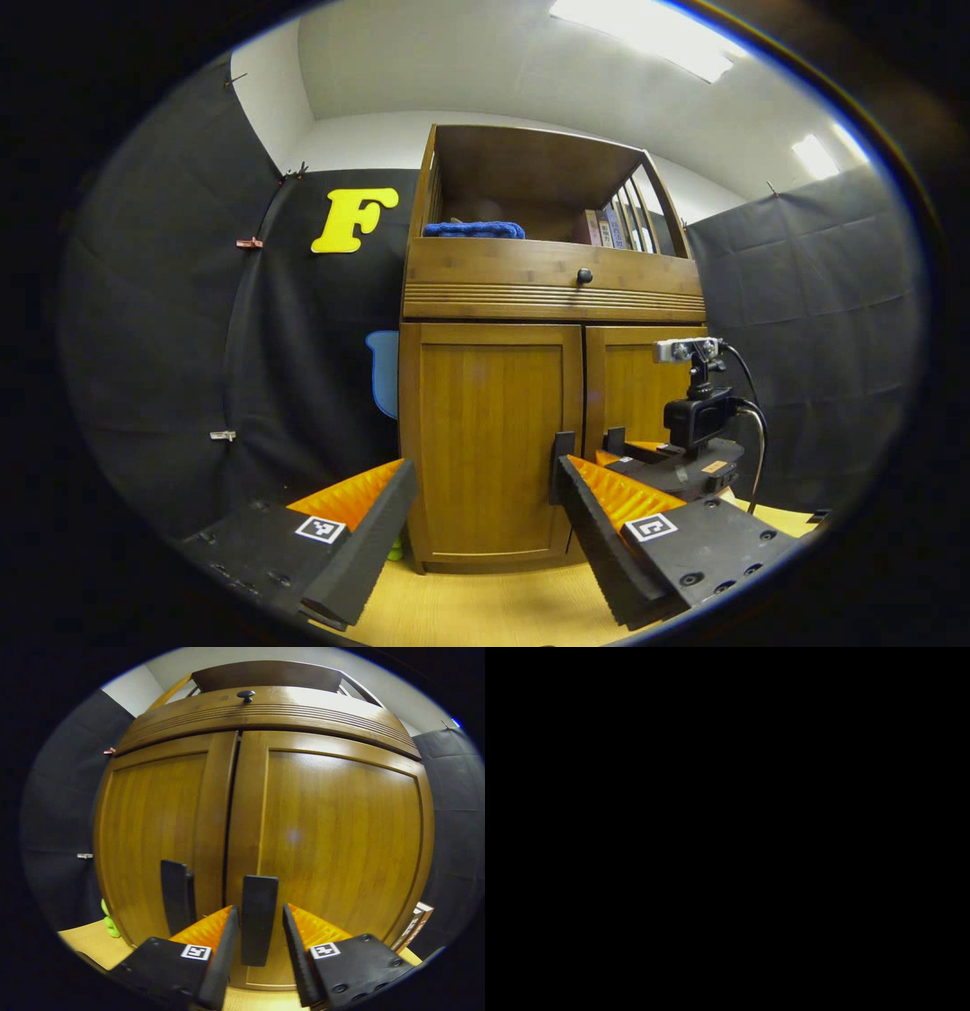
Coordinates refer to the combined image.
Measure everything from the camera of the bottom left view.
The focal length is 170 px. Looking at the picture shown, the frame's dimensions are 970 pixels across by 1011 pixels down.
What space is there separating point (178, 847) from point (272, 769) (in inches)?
5.70

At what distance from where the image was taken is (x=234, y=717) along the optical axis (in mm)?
173

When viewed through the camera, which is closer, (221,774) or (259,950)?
(259,950)

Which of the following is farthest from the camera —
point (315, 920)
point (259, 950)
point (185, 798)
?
point (185, 798)

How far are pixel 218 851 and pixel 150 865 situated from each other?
10.6cm

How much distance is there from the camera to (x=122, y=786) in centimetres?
20.8

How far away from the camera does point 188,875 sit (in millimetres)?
146

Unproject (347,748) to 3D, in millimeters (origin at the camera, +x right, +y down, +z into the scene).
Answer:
(120, -111, 139)

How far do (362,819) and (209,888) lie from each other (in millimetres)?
190

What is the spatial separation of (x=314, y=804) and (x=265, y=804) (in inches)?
1.97

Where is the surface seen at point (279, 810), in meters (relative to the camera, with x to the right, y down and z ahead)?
(0.037, -0.022, 0.158)

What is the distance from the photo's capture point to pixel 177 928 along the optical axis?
0.134 meters

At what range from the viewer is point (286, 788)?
157 millimetres

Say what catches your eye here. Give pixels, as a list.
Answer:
- box (422,920)
- green toy (110,922)

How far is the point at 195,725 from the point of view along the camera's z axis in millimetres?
184

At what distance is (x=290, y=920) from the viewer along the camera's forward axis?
100mm

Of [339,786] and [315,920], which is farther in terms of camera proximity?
[339,786]

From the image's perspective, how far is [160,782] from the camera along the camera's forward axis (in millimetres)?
191
